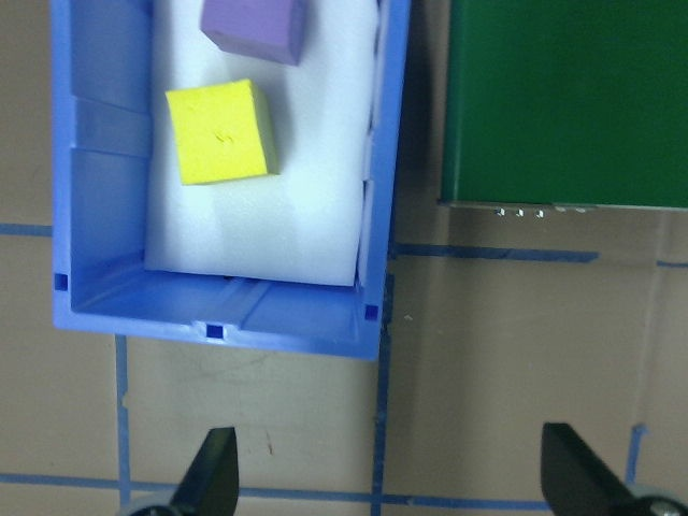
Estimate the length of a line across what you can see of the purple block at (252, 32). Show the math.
Actual span ≈ 7.1 cm
Opposite edges: (203, 32), (303, 32)
Apparent span = 303 − 203 = 100 px
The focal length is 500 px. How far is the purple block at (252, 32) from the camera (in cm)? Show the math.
Depth = focal length × actual span ÷ apparent span = 500 × 7.1 ÷ 100 = 35.5 cm
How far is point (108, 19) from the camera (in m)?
0.336
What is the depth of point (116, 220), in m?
0.360
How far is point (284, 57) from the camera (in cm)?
36.2
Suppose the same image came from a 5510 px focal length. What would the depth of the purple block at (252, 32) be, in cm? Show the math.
Depth = focal length × actual span ÷ apparent span = 5510 × 7.1 ÷ 100 = 391.2 cm
